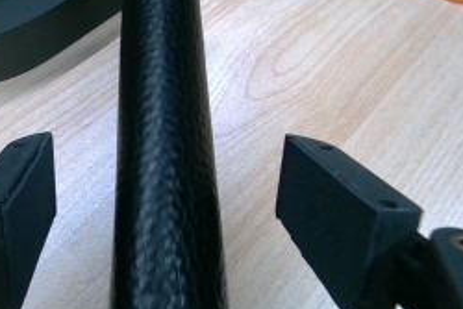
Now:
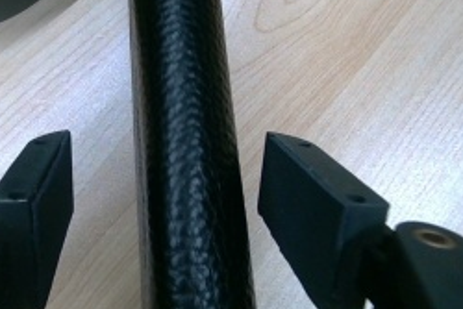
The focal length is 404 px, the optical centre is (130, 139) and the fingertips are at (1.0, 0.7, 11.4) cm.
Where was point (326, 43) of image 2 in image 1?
[316, 112]
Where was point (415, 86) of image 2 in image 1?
[406, 155]
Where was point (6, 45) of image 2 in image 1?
[6, 100]
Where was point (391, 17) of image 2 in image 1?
[377, 92]
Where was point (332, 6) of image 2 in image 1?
[320, 80]
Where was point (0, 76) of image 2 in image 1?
out of view
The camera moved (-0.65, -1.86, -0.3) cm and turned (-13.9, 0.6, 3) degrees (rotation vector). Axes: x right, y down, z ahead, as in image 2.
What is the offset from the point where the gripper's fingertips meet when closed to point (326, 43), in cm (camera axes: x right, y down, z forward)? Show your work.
In image 1: (316, 112)
Lens distortion: small
Without the rotation = (316, 112) rotated by (13.9, -0.6, -3) degrees = (316, 0)
Shift in y = 0 - 43 = -43 px
Pixels from centre = 0 - 139 = -139 px
Depth = (focal length · move down - pixels from centre · move ahead) / shift = (404 · (-1.86) - (-139) · (-0.3)) / (-43) = (-751.44 - 41.7) / (-43) = -793.14 / (-43) = 18.4 cm
Right of the camera = (x - centre x) · depth / focal length = (326 - 130) · 18.4 / 404 = 8.9 cm
Down from the camera = (y - centre y) · depth / focal length = (43 - 139) · 18.4 / 404 = -4.4 cm
From the fingertips = (right, down, depth) - fingertips = (8.9, -4.4, 18.4) - (1.0, 0.7, 11.4) = (7.9, -5.1, 7.0) cm
Would the fingertips close on that exact spot? no
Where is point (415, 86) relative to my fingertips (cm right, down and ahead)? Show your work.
In image 1: (406, 155)
Lens distortion: small
Without the rotation = (406, 155) rotated by (13.9, -0.6, -3) degrees = (404, 41)
Shift in y = 41 - 86 = -45 px
Pixels from centre = 41 - 139 = -98 px
Depth = (focal length · move down - pixels from centre · move ahead) / shift = (404 · (-1.86) - (-98) · (-0.3)) / (-45) = (-751.44 - 29.4) / (-45) = -780.84 / (-45) = 17.4 cm
Right of the camera ≈ 12.5 cm
Down from the camera ≈ -2.3 cm
From the fingertips = (right, down, depth) - fingertips = (12.5, -2.3, 17.4) - (1.0, 0.7, 11.4) = (11.5, -3.0, 6.0) cm
Would the fingertips close on that exact spot? no
